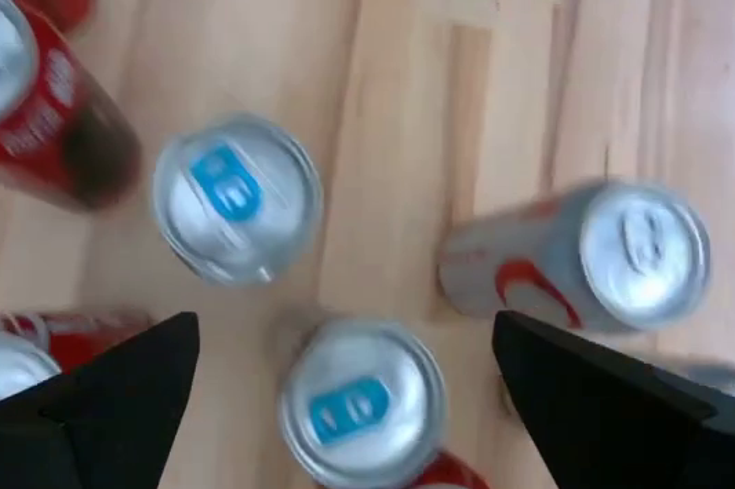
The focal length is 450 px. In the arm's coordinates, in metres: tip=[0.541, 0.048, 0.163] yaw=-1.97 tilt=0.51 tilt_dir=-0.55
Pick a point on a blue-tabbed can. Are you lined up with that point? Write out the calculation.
Blue-tabbed can: at (361, 404)
Where the gripper would land: (334, 324)
Error right in the image ≈ 0.008 m
Error up in the image ≈ -0.024 m
Image right, in the arm's axes = (cos(yaw), sin(yaw)) = (cos(-1.97), sin(-1.97)) = (-0.389, -0.921)
Image up, in the arm's axes = (-sin(yaw), cos(yaw)) = (0.921, -0.389)
Move = error right · image right + error up · image up = 0.008 · (-0.389, -0.921) + (-0.024) · (0.921, -0.389) = (-0.025, 0.002) m
New position = tip + move = (0.541, 0.048) + (-0.025, 0.002) = (0.516, 0.050) m
Length of the move = √((-0.025)² + 0.002²) = 0.025 m
Lined up (within 0.02 m)? 0.025 ≥ 0.02, so no
